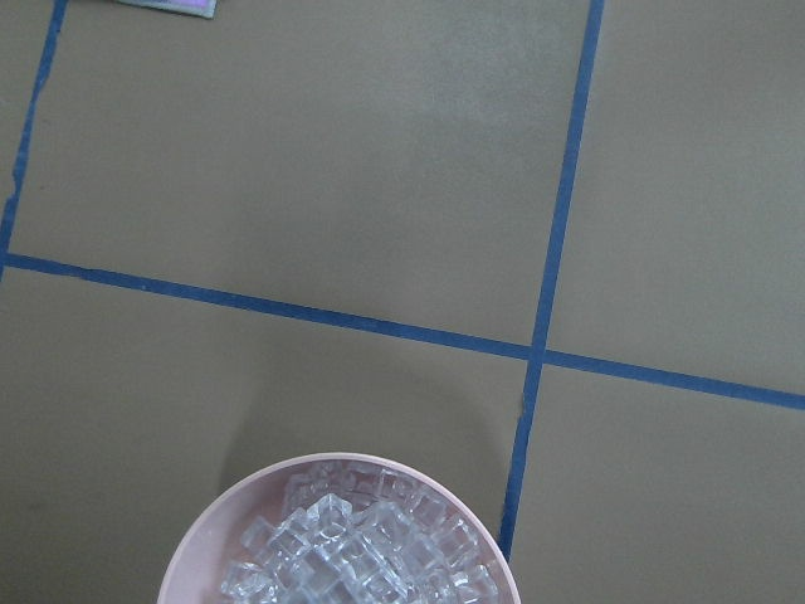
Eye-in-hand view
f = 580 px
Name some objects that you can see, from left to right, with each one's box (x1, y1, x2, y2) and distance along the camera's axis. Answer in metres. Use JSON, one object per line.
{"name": "pink bowl", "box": [157, 453, 521, 604], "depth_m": 0.341}
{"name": "clear plastic cube", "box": [220, 561, 270, 599], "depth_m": 0.361}
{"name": "clear plastic cube", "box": [240, 516, 275, 555], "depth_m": 0.376}
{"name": "clear plastic cube", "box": [294, 550, 341, 595], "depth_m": 0.349}
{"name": "clear plastic cube", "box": [307, 493, 352, 542], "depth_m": 0.357}
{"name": "clear plastic cube", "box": [331, 535, 385, 585], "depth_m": 0.349}
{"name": "clear plastic cube", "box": [343, 461, 381, 496], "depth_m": 0.365}
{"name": "clear plastic cube", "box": [358, 501, 418, 554], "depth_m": 0.352}
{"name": "clear plastic cube", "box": [399, 532, 445, 580], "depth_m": 0.348}
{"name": "clear plastic cube", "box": [405, 486, 448, 530], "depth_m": 0.353}
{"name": "clear plastic cube", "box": [433, 515, 479, 570], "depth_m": 0.348}

